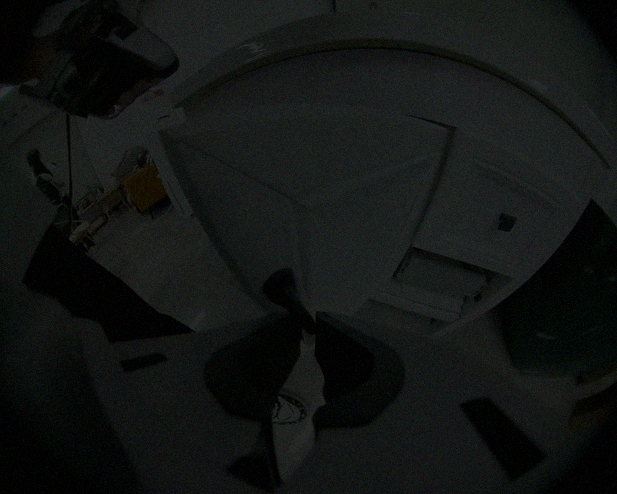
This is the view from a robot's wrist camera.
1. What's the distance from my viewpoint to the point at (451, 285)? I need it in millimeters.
321 millimetres
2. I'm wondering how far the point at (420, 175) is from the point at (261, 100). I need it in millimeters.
299 millimetres
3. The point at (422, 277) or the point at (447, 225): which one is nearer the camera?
the point at (447, 225)
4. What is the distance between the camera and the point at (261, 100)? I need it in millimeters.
207 millimetres
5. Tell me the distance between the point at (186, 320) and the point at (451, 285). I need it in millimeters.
1028 millimetres
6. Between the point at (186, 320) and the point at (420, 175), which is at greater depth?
the point at (186, 320)
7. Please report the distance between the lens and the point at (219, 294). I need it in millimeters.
692 millimetres
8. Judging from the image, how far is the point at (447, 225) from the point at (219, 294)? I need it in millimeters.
875 millimetres
